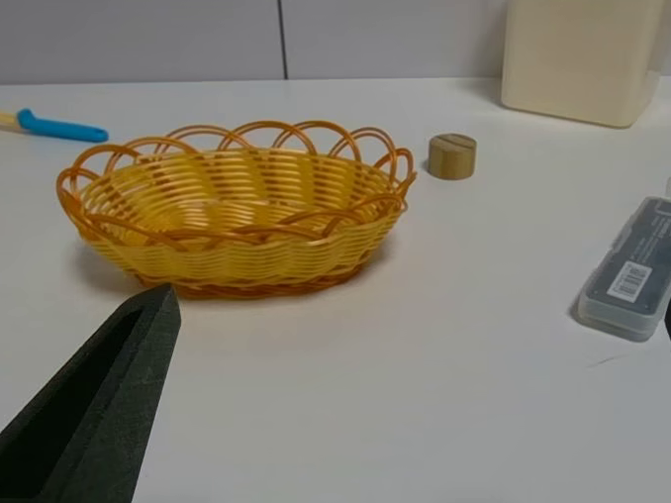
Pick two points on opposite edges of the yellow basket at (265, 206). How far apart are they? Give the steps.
True size ≈ 16.0 cm
Opposite edges: (73, 221), (404, 200)
Size in the image = √((404 − 73)² + (221 − 200)²) = 332 px
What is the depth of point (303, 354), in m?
0.294
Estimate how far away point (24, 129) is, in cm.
51.7
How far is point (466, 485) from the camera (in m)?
0.234
